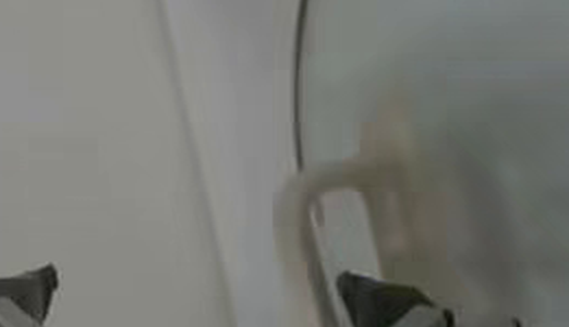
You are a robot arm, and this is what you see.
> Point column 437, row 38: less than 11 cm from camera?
nope
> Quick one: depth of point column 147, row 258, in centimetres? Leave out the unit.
58.5
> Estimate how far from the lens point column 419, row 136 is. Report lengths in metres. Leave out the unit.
0.267
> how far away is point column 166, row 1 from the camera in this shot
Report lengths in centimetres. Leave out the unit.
52.3
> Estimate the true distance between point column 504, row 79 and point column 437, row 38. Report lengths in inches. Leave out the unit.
1.3
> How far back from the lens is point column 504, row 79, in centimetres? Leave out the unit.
22.1
